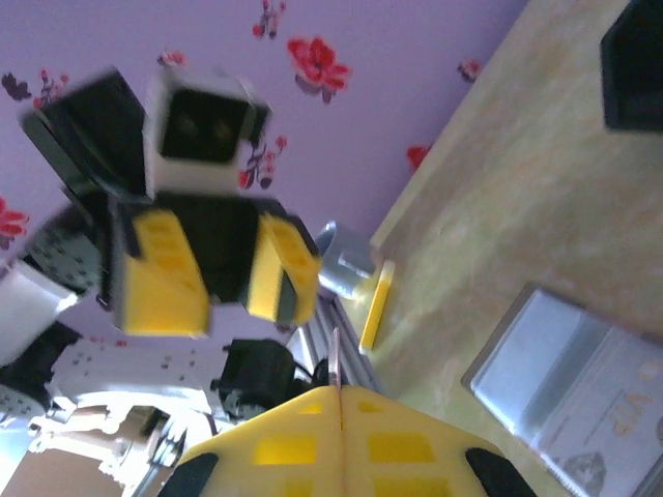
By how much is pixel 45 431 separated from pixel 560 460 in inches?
39.74

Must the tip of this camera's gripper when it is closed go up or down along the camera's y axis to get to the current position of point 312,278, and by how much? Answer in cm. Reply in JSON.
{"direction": "up", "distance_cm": 2.2}

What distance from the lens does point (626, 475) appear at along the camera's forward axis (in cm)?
20.7

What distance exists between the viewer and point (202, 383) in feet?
1.363

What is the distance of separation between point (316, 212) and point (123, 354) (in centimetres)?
40.3

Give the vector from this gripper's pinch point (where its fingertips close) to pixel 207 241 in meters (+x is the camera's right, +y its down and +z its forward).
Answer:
(-0.074, -0.041, 0.136)

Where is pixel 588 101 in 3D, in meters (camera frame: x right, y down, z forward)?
(0.247, -0.143, 0.387)

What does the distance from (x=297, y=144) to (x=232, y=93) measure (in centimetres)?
52.0

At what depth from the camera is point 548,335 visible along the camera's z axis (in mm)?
285

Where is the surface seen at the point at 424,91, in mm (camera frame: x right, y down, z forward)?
(161, -282, 719)

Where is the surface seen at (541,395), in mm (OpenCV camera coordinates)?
(139, 98, 268)

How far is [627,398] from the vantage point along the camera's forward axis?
22.4cm

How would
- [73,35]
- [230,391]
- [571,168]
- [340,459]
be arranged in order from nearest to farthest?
[340,459] → [571,168] → [230,391] → [73,35]

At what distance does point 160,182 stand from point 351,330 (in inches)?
17.31

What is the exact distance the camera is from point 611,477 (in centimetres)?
21.2

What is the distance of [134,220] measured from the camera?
0.183 metres

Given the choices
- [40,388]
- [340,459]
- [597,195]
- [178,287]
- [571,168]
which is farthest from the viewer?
[40,388]

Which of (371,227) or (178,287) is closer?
(178,287)

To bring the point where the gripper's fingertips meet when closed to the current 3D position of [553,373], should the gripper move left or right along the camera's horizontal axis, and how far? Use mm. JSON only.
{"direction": "right", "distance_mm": 145}

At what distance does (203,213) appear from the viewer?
22.0 cm

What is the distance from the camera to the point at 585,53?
1.416 feet

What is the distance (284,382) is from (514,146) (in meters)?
0.370

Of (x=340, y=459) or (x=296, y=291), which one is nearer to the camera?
(x=340, y=459)

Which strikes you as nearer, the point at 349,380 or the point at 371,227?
the point at 349,380

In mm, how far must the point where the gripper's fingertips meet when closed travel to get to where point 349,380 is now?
434

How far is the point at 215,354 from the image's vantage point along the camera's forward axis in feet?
1.443

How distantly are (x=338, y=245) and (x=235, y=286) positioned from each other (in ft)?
1.006
